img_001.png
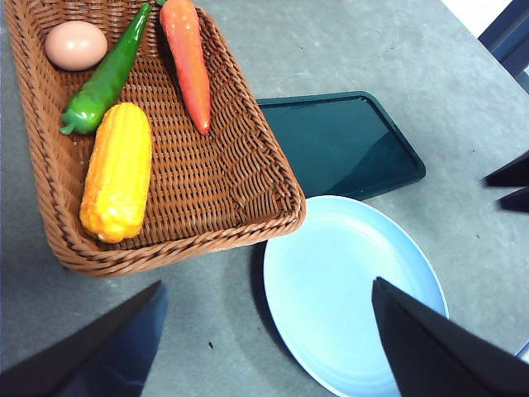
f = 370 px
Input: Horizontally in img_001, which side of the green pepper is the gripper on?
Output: right
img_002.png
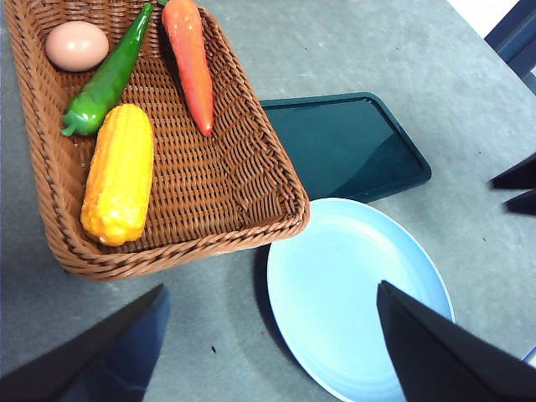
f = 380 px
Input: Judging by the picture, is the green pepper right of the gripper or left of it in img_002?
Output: left
